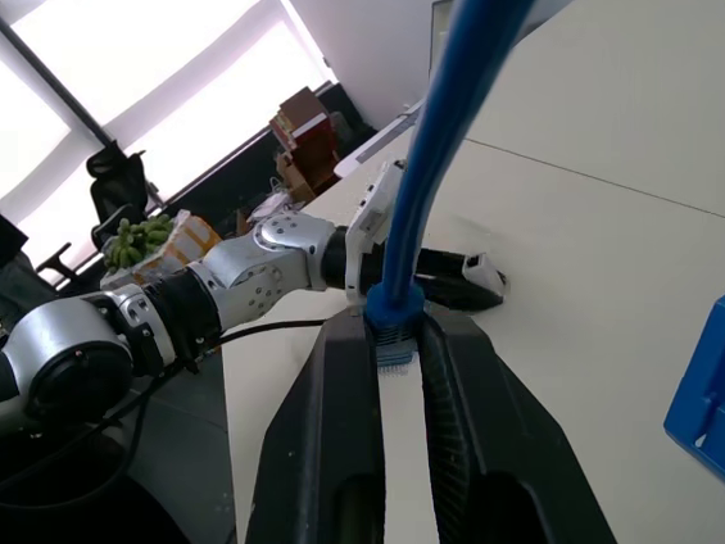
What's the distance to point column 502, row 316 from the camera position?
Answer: 37.0 cm
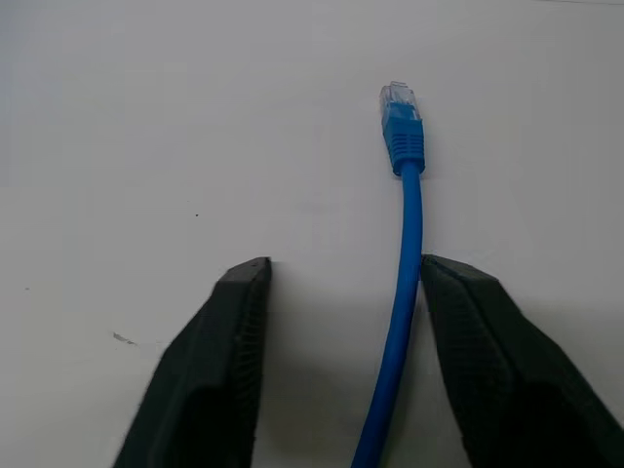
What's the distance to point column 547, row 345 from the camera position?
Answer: 6.4 cm
